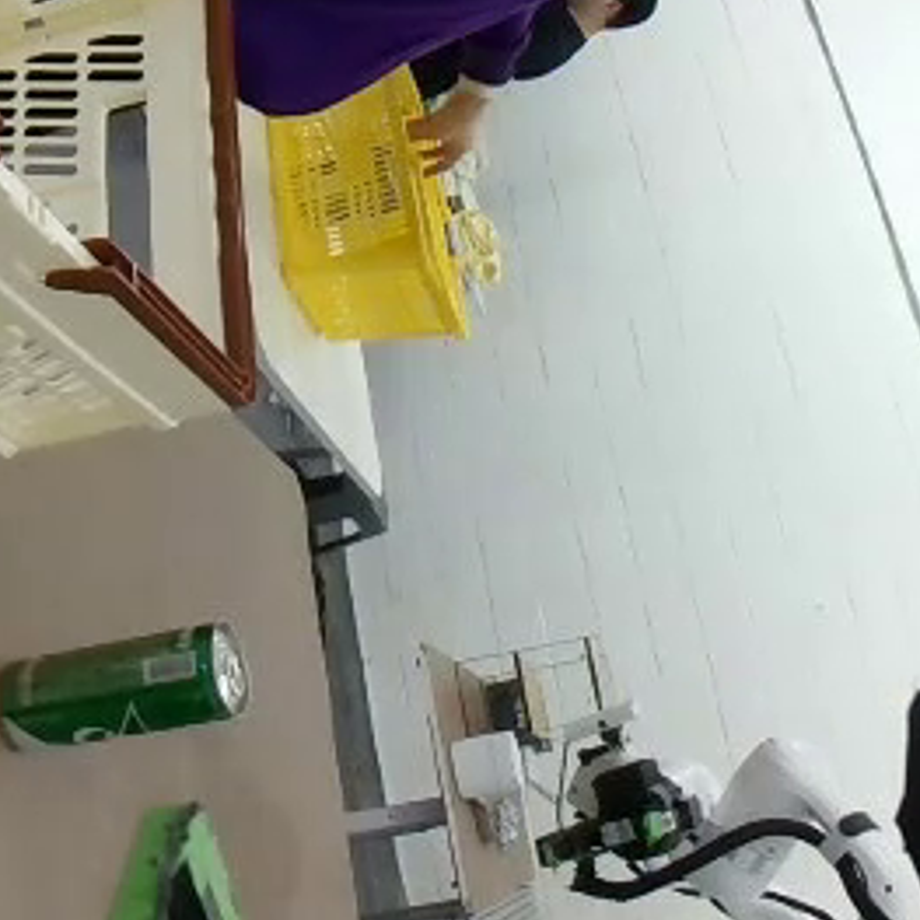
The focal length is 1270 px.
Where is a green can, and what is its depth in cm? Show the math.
Position in the image: (180, 680)
Edge pixels: (112, 646), (128, 732)
Span in pixels = √((128 − 112)² + (732 − 646)²) = 87 px
Real span ≈ 4.6 cm
Distance = focal length × real span ÷ span in pixels = 1270 × 4.6 ÷ 87 = 67.1 cm
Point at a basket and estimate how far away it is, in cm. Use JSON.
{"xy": [372, 271], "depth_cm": 156.1}
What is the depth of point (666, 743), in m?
4.163
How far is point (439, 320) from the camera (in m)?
1.641
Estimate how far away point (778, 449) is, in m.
4.269
